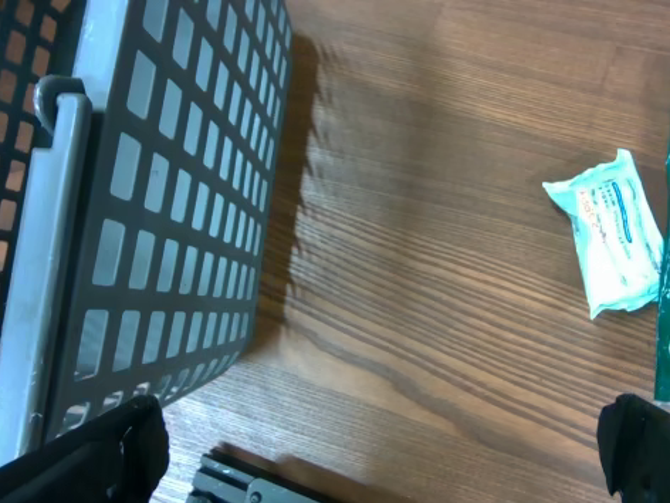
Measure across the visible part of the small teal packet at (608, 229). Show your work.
Physical size ≈ 11.5 cm
Edges: (587, 170), (637, 308)
Apparent size = √((637 − 587)² + (308 − 170)²) = 147 px
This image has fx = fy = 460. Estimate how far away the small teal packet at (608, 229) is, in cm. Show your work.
Distance = focal length × physical size / apparent size = 460 × 11.5 / 147 = 36.0 cm
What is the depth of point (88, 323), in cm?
17.7
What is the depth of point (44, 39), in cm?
43.2
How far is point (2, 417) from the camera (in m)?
0.15
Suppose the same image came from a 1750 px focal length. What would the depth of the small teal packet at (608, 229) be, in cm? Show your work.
Distance = focal length × physical size / apparent size = 1750 × 11.5 / 147 = 136.9 cm
